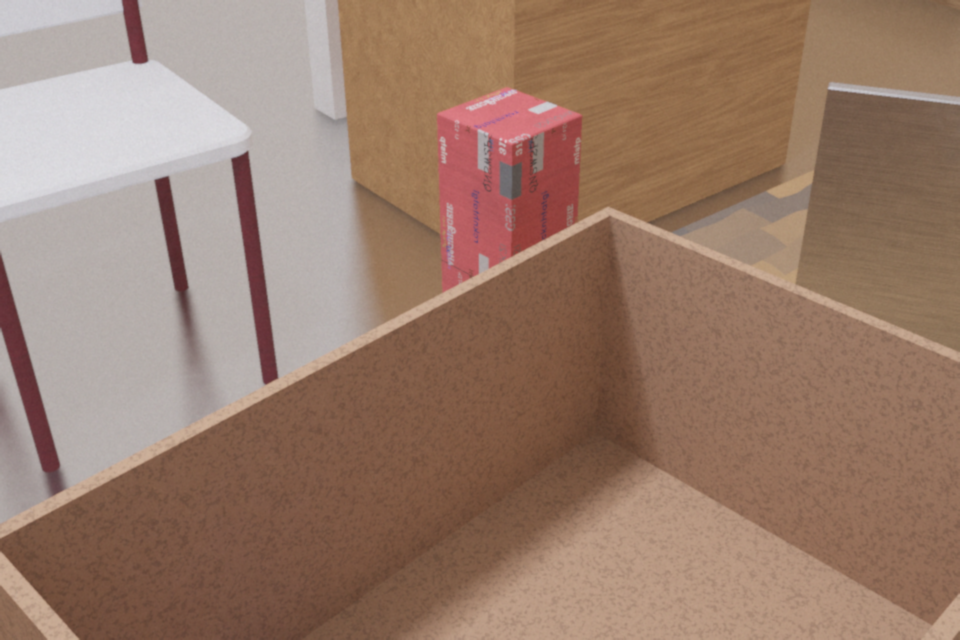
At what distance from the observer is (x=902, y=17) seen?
3513mm

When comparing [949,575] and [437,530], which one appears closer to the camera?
[949,575]

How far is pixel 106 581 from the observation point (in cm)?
49.1

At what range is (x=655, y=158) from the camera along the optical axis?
230.1 centimetres

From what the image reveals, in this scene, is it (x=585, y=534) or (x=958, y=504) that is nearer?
(x=958, y=504)

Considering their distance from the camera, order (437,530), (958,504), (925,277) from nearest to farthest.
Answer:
(958,504), (437,530), (925,277)

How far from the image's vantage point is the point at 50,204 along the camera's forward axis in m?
1.519

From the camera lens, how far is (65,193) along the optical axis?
5.002 ft

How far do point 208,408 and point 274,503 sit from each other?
4.421 ft

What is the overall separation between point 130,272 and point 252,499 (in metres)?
1.796

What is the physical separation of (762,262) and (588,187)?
4.177 ft

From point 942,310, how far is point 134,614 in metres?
0.568

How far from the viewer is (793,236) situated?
99.1 centimetres

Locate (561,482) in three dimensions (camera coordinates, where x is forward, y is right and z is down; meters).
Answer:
(0.715, 0.053, 0.105)

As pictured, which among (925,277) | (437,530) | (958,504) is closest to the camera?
(958,504)

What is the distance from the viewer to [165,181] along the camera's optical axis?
6.677 feet

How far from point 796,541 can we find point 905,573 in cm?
6.8

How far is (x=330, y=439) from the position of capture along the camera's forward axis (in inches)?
22.12

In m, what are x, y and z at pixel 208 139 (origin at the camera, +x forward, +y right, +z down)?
(1.644, -0.402, -0.268)

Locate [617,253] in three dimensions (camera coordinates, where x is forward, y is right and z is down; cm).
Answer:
(67.4, 8.4, -4.0)

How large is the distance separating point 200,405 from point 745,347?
1380 millimetres

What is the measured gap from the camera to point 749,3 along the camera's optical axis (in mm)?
2276
